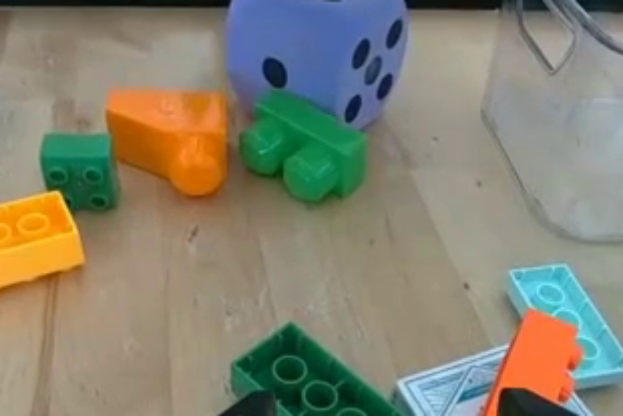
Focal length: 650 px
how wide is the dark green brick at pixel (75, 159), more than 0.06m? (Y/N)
N
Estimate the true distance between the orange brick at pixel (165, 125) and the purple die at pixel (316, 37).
About 0.090m
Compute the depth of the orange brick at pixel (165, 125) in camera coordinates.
About 0.326m
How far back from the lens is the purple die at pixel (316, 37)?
About 0.336m
